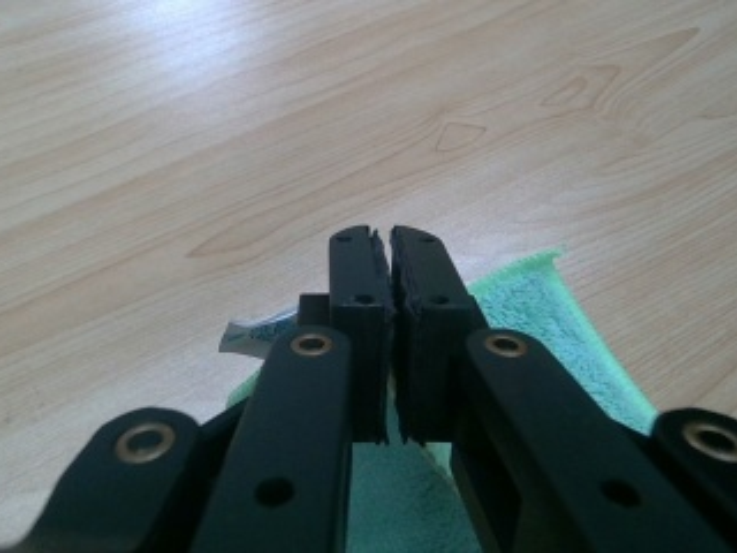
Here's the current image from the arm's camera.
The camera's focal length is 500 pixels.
> What's the camera depth reading for pixel 408,38?
27.6 cm
> What's the camera's distance to pixel 72,67?
23.8 cm
> Is pixel 735,328 less than 39 cm from the camera? (Y/N)
Y
> How far off is pixel 70,501 from whoever took this picture?
5.1 cm
> How far is pixel 378,395 from pixel 450,425?
1.3 cm
> I wonder if pixel 378,395 is further away from the camera than pixel 111,77. (Y/N)
N
> So is pixel 450,425 further from the camera than 13 cm, would you say? (Y/N)
N
